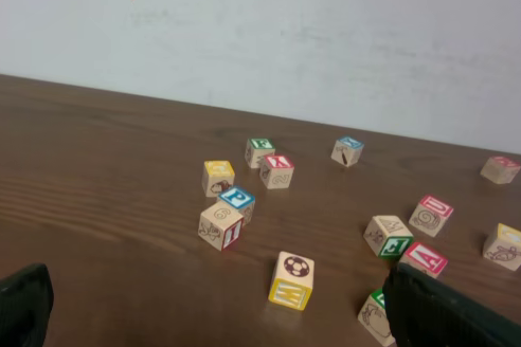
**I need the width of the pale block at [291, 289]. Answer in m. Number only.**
0.032

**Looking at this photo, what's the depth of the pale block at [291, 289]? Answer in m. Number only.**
0.271

